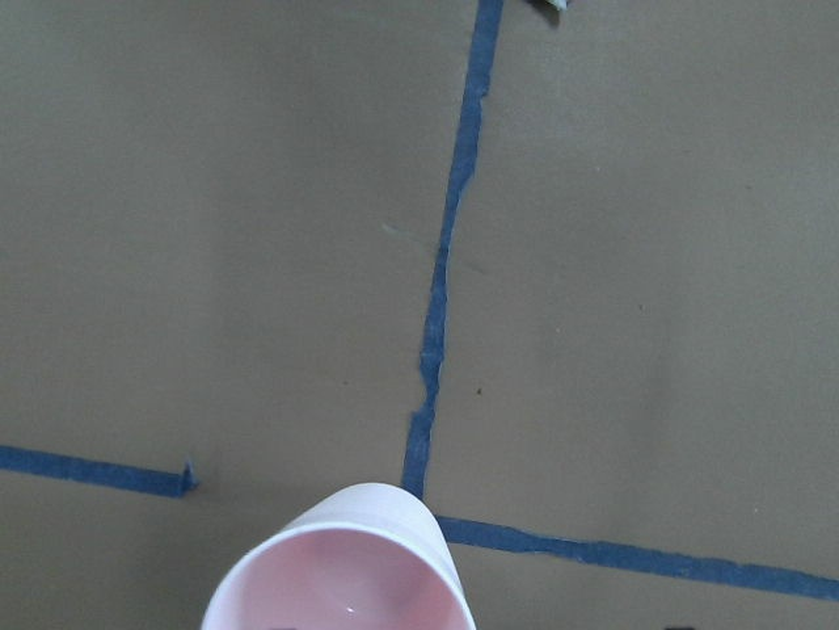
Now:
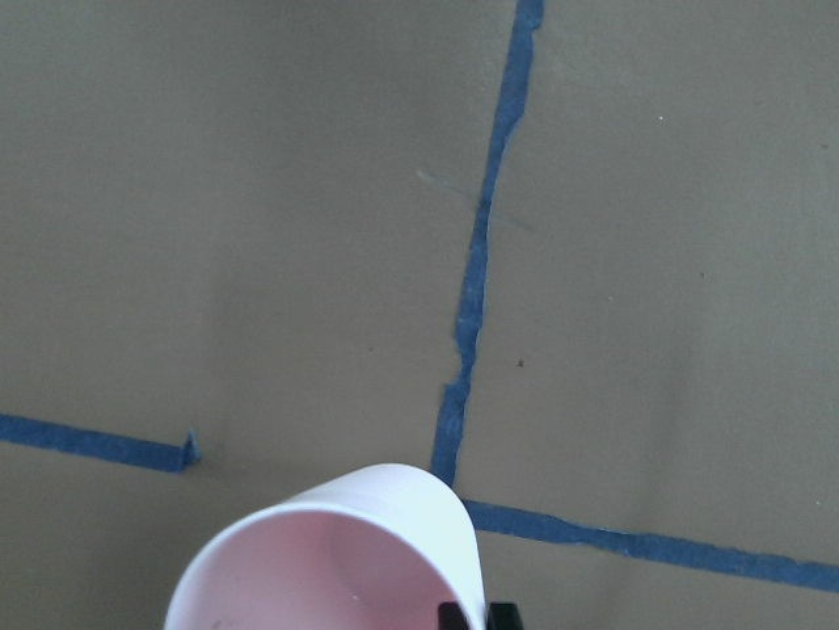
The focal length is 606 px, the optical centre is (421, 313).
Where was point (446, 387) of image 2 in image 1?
[413, 415]
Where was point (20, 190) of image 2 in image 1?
[38, 254]
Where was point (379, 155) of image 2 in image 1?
[348, 211]
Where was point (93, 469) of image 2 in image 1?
[105, 496]
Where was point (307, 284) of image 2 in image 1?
[288, 327]
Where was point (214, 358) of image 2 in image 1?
[208, 395]
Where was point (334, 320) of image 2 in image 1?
[313, 358]
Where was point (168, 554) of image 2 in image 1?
[172, 570]
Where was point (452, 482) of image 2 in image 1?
[423, 499]
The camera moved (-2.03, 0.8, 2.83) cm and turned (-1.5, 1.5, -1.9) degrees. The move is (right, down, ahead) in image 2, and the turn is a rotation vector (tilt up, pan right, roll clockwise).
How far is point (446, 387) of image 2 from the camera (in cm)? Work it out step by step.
Match in image 1: (413, 415)
Lens distortion: small
With the camera's turn undone = (413, 415) rotated by (1.5, -1.5, 1.9) degrees = (394, 398)
Disparity in x = 394 - 446 = -52 px
Pixels from centre = 394 - 421 = -27 px
Depth = (focal length * move right - pixels from centre * move ahead) / disparity = (606 * (-2.03) - (-27) * 2.83) / (-52) = (-1230.18 - (-76.41)) / (-52) = -1153.77 / (-52) = 22.2 cm
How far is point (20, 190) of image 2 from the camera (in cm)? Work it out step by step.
Match in image 1: (38, 254)
Lens distortion: small
With the camera's turn undone = (38, 254) rotated by (1.5, -1.5, 1.9) degrees = (17, 224)
Disparity in y = 224 - 190 = 34 px
Pixels from centre = 224 - 313 = -89 px
Depth = (focal length * move down - pixels from centre * move ahead) / disparity = (606 * 0.8 - (-89) * 2.83) / 34 = (484.8 - (-251.87)) / 34 = 736.67 / 34 = 21.7 cm
